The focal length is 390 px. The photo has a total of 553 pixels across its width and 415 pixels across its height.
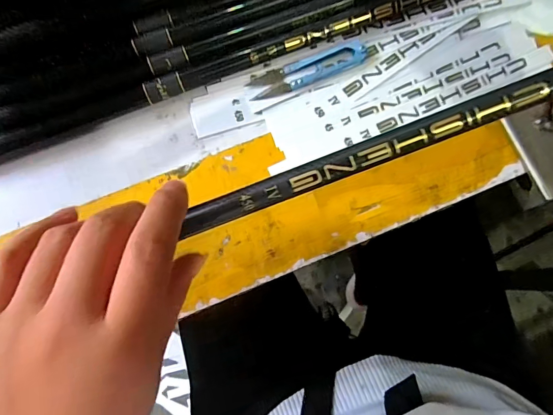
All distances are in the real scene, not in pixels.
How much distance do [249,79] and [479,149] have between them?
0.197 metres

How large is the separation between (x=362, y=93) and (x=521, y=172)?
14.1cm

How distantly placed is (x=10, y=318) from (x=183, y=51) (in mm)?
237

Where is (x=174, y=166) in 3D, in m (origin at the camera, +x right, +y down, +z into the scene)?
(-0.084, -0.034, 0.315)

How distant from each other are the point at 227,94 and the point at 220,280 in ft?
0.504

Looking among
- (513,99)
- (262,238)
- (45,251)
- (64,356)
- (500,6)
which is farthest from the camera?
(500,6)

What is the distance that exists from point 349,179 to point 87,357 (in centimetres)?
22.5

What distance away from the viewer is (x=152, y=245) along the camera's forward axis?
0.500ft

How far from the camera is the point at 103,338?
14.4 cm

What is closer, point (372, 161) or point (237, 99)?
point (372, 161)

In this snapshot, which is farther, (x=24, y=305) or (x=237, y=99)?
(x=237, y=99)

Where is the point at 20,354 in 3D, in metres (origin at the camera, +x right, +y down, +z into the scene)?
(-0.096, 0.055, 0.144)

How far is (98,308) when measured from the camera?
0.148 metres

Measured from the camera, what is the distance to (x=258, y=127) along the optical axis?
1.048ft

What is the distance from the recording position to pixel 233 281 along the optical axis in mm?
296

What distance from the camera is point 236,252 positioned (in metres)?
0.299

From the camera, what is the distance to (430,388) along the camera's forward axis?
13.68 inches

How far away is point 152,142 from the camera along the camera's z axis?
31.9 centimetres

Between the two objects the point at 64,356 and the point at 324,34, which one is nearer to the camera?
the point at 64,356

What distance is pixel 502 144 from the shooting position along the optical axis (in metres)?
0.314

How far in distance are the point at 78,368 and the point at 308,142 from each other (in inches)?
9.04

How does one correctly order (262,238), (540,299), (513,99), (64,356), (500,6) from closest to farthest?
(64,356)
(513,99)
(262,238)
(500,6)
(540,299)

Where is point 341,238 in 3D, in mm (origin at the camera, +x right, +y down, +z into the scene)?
(51, 24, 302)
